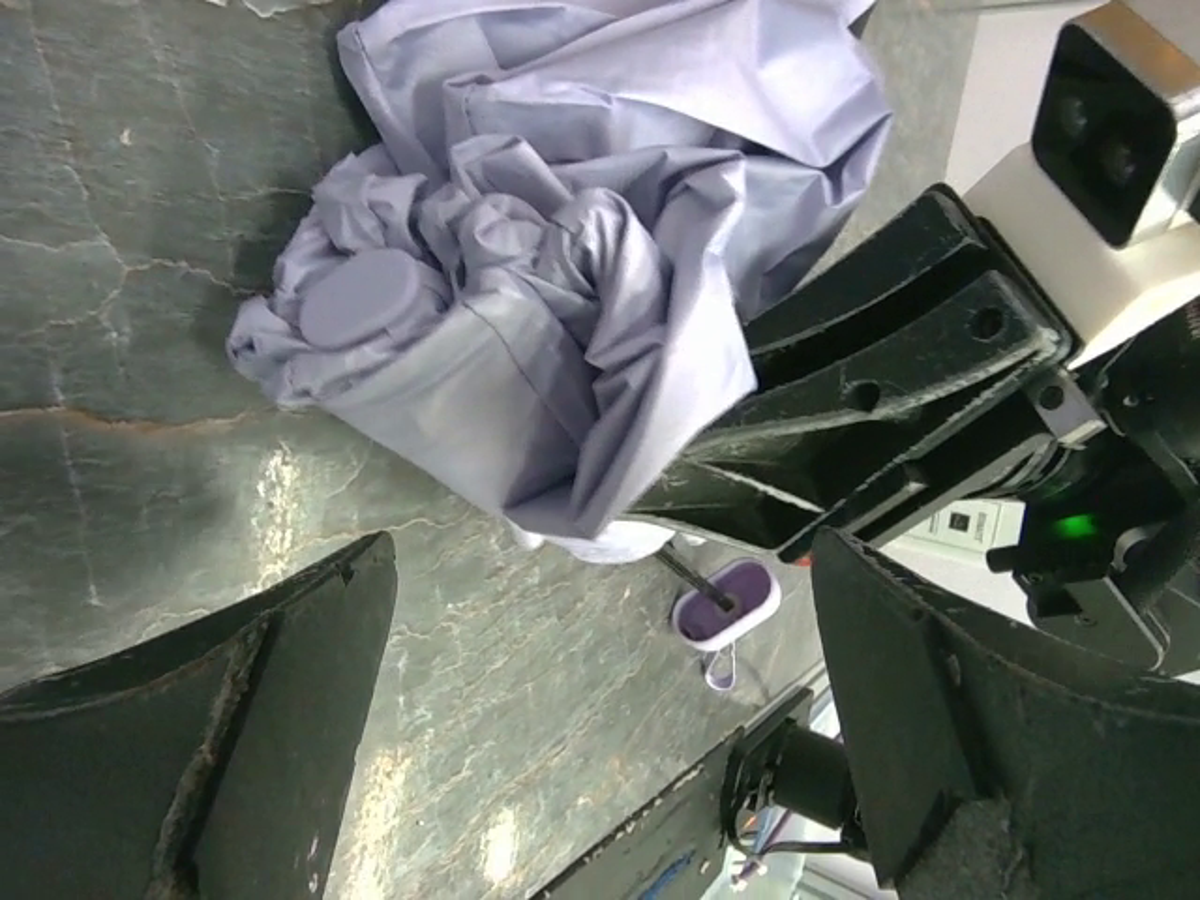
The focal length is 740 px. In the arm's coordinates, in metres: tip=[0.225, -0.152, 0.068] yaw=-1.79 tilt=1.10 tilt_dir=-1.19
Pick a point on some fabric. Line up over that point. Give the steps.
Fabric: pixel (518, 285)
Going straight down, the gripper lands at: (381, 487)
Error right in the picture ~ -0.007 m, after correcting for the viewing angle (in raw pixels, the point is right of the landing spot)
Error up in the picture ~ 0.052 m
Picture right, in the arm's axes = (cos(yaw), sin(yaw)) = (cos(-1.79), sin(-1.79)) = (-0.217, -0.976)
Picture up, in the arm's axes = (-sin(yaw), cos(yaw)) = (0.976, -0.217)
Move = error right * picture right + error up * picture up = -0.007 * (-0.217, -0.976) + 0.052 * (0.976, -0.217) = (0.052, -0.004) m
Target = tip + move = (0.225, -0.152) + (0.052, -0.004) = (0.277, -0.156) m
Distance to move = sqrt(0.052**2 + (-0.004)**2) = 0.052 m
Lined up before the move (within 0.02 m)? 0.052 >= 0.02, so no
